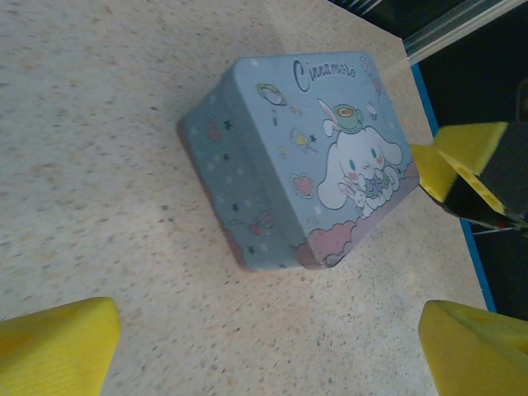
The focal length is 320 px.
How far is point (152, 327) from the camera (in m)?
0.183
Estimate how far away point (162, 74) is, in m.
0.231
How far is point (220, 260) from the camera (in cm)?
22.3
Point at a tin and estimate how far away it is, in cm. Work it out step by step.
Pixel: (301, 157)
Edge pixels: (257, 57), (347, 253)
Size in the image = sqrt((347 - 257)^2 + (253 - 57)^2) = 216 px
Physical size ≈ 12.6 cm
Distance from the camera = focal length * physical size / size in the image = 320 * 12.6 / 216 = 18.7 cm
